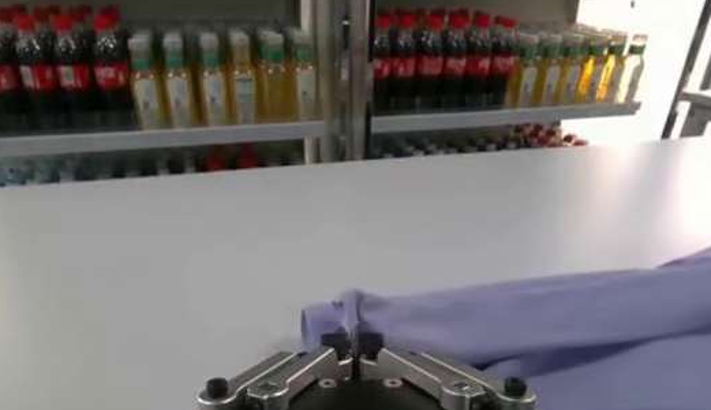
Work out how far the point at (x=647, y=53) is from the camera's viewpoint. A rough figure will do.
Approximately 1393 mm.
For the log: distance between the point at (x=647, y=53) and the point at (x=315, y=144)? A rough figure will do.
I get 1003 mm.
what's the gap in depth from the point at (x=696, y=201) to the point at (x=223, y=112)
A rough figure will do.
Looks like 503 mm.
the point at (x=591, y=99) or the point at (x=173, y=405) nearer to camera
The point at (x=173, y=405), by the look of it.
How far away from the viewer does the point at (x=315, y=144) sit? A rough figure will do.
It's roughly 1309 mm from the lens.
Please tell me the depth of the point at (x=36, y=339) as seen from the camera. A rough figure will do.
It's about 272 mm away.
